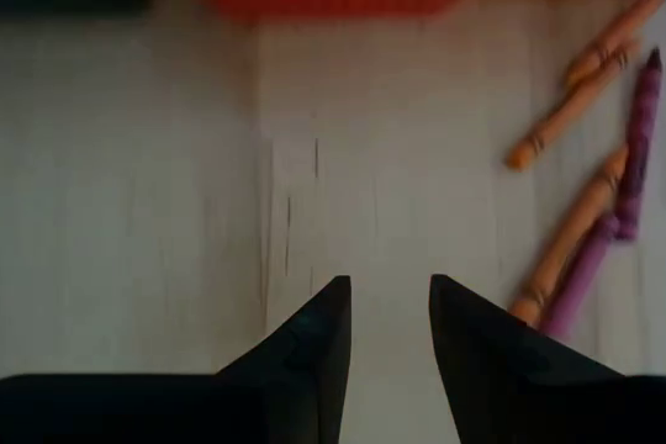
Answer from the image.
Prompt: How far ahead of your fingertips is the maroon crayon at 649,80, counting only the way the gripper faces?
Response: 0.097 meters

Prompt: Does the maroon crayon at 649,80 appear on the left or right relative to the tool tip?
Response: right

